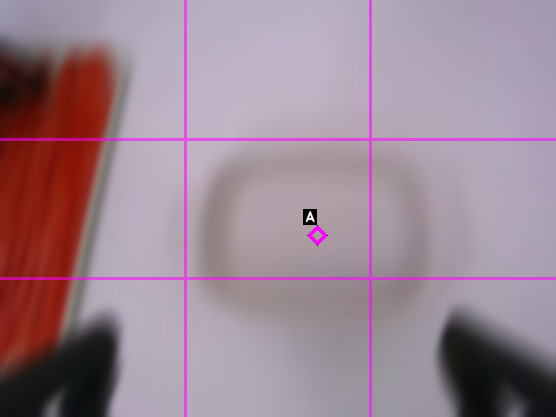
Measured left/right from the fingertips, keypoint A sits 33 millimetres right.
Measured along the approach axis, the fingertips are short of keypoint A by 197 millimetres.
